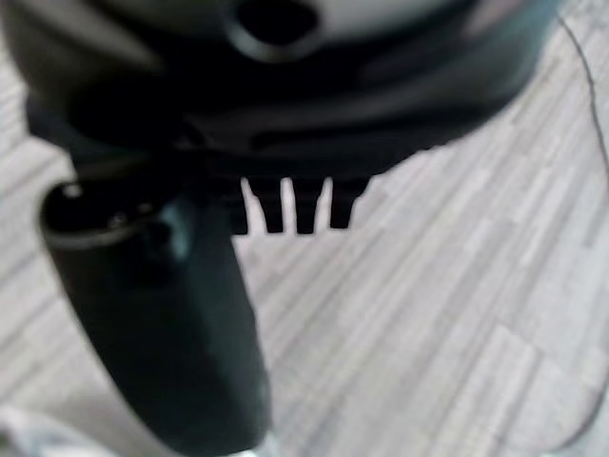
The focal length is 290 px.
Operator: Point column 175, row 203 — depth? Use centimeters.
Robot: 6.3cm.
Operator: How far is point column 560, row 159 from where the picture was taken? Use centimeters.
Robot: 79.9cm.
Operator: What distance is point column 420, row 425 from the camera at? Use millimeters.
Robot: 520mm.
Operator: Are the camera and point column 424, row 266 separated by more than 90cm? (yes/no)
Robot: No.
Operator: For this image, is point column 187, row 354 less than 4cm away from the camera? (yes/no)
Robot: No.
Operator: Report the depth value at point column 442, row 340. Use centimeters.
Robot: 58.6cm.
